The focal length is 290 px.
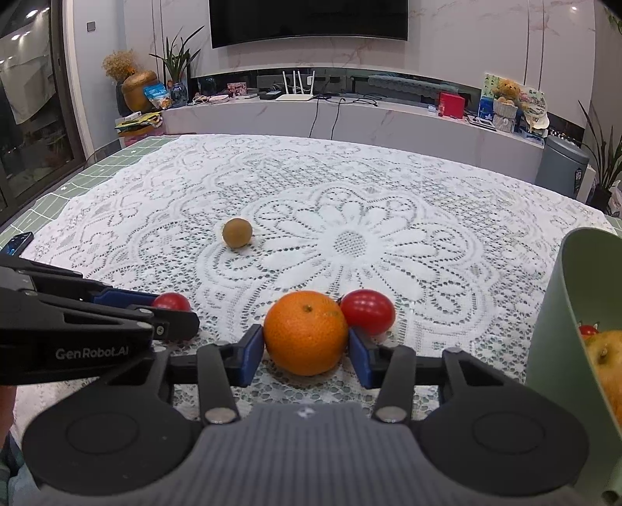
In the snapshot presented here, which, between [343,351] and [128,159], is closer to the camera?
[343,351]

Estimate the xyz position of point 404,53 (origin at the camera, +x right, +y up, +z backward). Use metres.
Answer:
(0.549, 1.155, -1.249)

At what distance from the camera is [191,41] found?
5.051ft

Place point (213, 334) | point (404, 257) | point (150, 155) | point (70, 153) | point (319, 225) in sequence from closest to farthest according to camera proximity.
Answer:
point (213, 334) → point (404, 257) → point (319, 225) → point (150, 155) → point (70, 153)

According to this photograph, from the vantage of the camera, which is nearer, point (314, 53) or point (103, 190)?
point (103, 190)

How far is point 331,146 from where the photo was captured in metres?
0.462

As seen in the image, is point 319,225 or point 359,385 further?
point 319,225

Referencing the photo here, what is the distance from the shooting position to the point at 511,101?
1102 mm

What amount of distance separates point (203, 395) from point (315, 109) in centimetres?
159.8

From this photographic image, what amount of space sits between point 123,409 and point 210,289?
6.71 inches

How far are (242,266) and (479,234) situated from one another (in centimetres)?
23.7

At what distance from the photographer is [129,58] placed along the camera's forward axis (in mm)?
1647

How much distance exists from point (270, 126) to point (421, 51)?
98.6cm

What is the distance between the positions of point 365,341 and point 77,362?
0.115 meters

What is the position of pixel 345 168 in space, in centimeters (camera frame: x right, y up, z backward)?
(5.4, 13.0, -38.9)

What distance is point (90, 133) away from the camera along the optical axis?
1.888 meters

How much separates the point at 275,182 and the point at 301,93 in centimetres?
150.6

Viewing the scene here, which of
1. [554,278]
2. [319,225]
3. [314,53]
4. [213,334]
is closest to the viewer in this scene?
[554,278]

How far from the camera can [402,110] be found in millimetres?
1281

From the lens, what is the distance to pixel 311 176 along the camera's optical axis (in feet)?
1.208

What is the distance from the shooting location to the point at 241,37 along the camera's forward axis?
1389mm

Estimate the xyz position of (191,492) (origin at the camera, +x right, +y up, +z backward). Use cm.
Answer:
(-1.7, -3.5, -3.1)

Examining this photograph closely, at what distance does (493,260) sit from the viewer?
23.3cm
